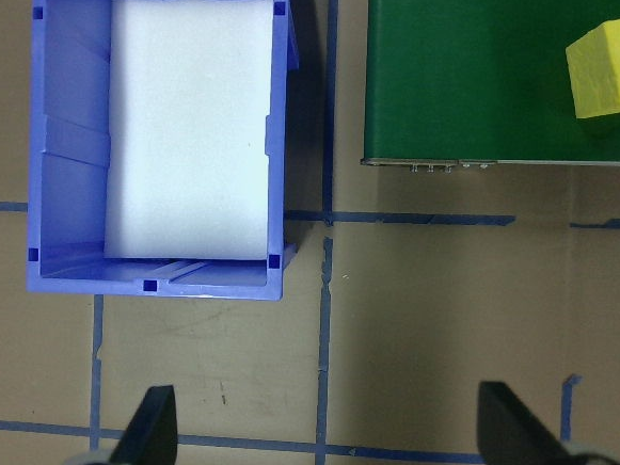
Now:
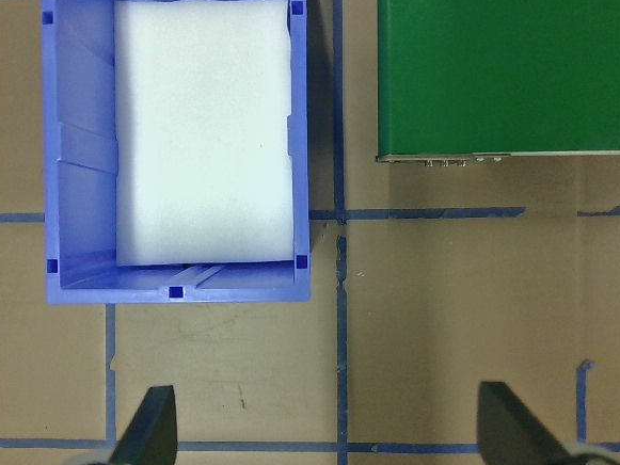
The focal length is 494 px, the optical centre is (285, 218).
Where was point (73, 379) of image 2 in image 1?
[60, 366]
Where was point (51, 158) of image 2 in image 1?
[36, 149]
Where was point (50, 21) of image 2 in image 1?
[40, 17]
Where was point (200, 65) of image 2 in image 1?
[192, 63]
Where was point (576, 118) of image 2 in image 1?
[567, 127]
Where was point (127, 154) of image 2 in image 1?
[118, 148]
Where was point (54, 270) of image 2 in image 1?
[35, 259]
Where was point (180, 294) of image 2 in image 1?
[154, 288]
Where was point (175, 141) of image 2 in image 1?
[165, 137]
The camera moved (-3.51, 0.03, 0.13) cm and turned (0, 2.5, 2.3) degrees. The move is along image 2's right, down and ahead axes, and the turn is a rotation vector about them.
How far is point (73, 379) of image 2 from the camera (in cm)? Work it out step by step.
In image 1: (60, 366)
Lens distortion: small
Corrected for the turn = (60, 366) rotated by (0, -2.5, -2.3) degrees = (40, 379)
Disparity in x = 40 − 73 = -33 px
Pixels from centre = 40 − 285 = -245 px
Depth = (focal length × move right − pixels from centre × move ahead) ÷ disparity = (494 × (-3.51) − (-245) × 0.13) ÷ (-33) = (-1733.94 − (-31.85)) ÷ (-33) = -1702.09 ÷ (-33) = 51.6 cm
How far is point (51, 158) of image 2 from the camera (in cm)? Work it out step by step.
In image 1: (36, 149)
Lens distortion: small
Corrected for the turn = (36, 149) rotated by (0, -2.5, -2.3) degrees = (6, 158)
Disparity in x = 6 − 51 = -45 px
Pixels from centre = 6 − 285 = -279 px
Depth = (focal length × move right − pixels from centre × move ahead) ÷ disparity = (494 × (-3.51) − (-279) × 0.13) ÷ (-45) = (-1733.94 − (-36.27)) ÷ (-45) = -1697.67 ÷ (-45) = 37.7 cm
